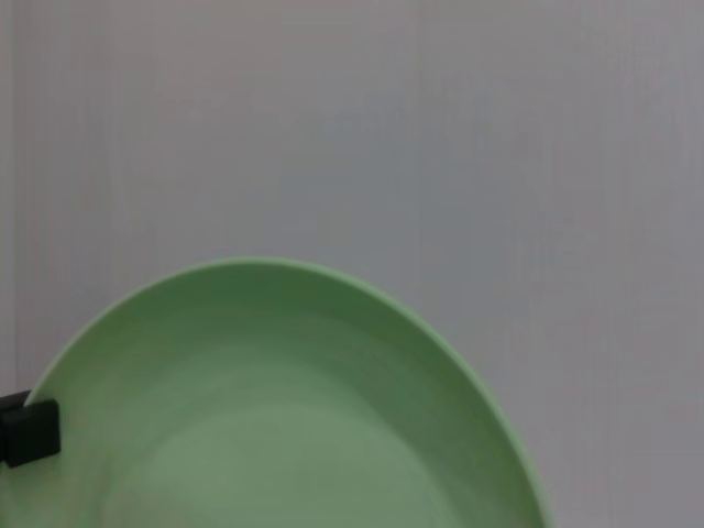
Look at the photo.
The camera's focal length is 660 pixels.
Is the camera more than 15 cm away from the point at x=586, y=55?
yes
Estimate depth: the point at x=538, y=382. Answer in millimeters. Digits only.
287
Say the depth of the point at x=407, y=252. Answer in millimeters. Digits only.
303
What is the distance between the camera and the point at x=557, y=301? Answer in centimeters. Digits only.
28.6
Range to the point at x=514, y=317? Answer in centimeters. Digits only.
29.0
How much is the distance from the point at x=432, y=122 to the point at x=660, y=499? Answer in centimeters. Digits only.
18.6
